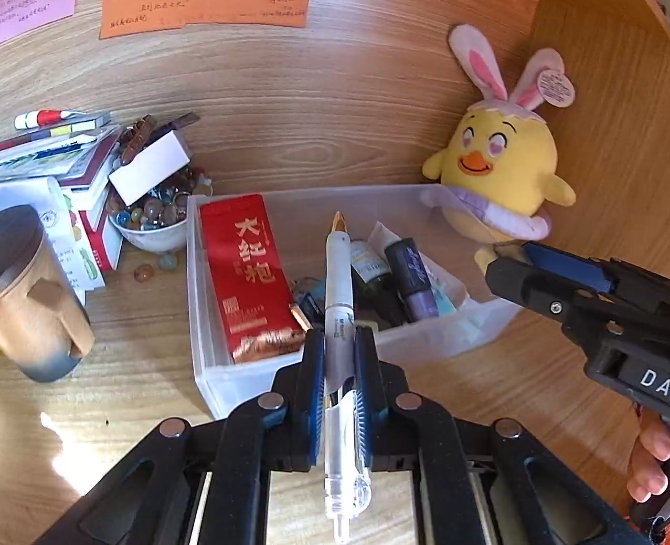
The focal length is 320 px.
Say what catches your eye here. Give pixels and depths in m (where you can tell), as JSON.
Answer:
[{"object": "red packet", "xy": [244, 275], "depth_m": 0.235}, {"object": "brown lidded mug", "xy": [21, 296]}, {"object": "clear plastic bin", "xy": [215, 391]}, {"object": "white pen", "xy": [339, 281], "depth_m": 0.139}]

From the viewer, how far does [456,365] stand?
0.256 meters

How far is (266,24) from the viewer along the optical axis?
0.792 ft

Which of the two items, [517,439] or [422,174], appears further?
[422,174]

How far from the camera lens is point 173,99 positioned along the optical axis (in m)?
0.262

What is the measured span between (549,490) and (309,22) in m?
0.371

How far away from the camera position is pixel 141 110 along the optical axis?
0.256 metres

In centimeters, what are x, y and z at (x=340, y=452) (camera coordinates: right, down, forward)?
(0.2, 6.6, 10.4)

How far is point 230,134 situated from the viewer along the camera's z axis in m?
0.312

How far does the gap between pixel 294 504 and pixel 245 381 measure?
3.60 inches

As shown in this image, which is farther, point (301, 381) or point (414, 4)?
point (414, 4)

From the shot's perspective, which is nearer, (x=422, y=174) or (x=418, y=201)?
(x=418, y=201)

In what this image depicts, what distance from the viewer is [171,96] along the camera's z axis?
26.0cm

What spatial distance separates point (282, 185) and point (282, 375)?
318 mm

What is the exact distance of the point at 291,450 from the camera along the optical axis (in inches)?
2.74

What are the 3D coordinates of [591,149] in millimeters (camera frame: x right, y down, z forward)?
(314, -147, 280)

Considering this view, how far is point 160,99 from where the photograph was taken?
256 mm

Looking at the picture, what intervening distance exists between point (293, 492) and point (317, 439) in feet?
0.450
